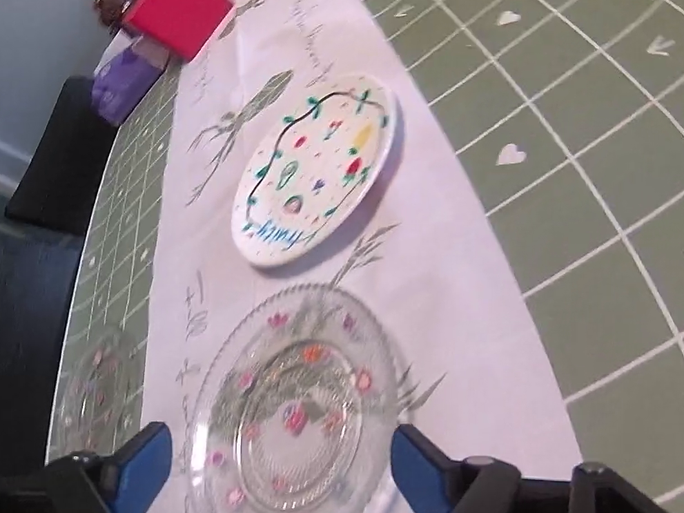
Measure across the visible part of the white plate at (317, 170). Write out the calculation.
Real size ≈ 14.2 cm
Edge pixels: (242, 255), (381, 85)
Size in pixels = √((381 - 242)² + (255 - 85)²) = 220 px
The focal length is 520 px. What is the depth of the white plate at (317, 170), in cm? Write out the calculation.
Distance = focal length · real size / size in pixels = 520 · 14.2 / 220 = 33.6 cm
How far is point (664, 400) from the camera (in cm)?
13.3
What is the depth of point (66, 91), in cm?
92.4
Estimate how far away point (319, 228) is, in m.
0.29
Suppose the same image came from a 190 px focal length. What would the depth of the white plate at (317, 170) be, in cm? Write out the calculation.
Distance = focal length · real size / size in pixels = 190 · 14.2 / 220 = 12.3 cm
